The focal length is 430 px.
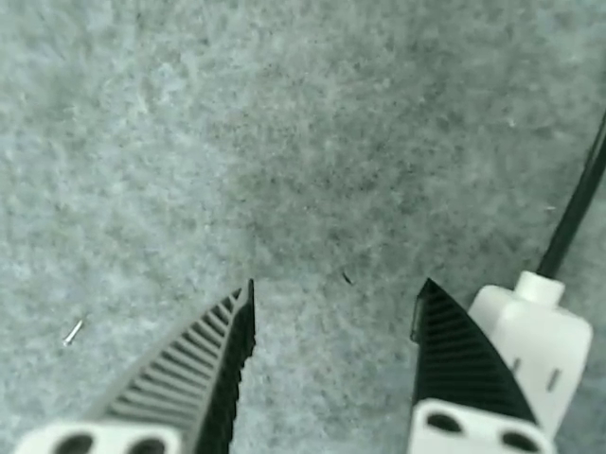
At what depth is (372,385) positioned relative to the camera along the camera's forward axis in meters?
0.12

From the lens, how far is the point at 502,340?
10.6cm

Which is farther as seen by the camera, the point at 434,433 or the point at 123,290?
the point at 123,290

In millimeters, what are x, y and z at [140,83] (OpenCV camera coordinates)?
(-37, -33, 104)

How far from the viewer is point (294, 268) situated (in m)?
0.12

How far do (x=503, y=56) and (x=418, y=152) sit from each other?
29mm

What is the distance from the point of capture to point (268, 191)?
0.361 ft

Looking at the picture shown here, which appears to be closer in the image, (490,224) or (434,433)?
(434,433)

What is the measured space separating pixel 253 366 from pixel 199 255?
3.6 cm

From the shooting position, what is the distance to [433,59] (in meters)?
0.10

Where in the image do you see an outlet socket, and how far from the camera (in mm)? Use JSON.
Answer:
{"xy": [534, 340], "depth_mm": 105}

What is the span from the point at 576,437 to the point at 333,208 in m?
0.11

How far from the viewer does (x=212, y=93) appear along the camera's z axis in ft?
0.34

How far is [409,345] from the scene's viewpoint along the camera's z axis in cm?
12.2

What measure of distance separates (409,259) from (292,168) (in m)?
0.04

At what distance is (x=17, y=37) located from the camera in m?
0.10

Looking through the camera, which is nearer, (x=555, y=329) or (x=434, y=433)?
(x=434, y=433)

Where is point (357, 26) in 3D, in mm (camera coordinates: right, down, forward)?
(15, -46, 101)
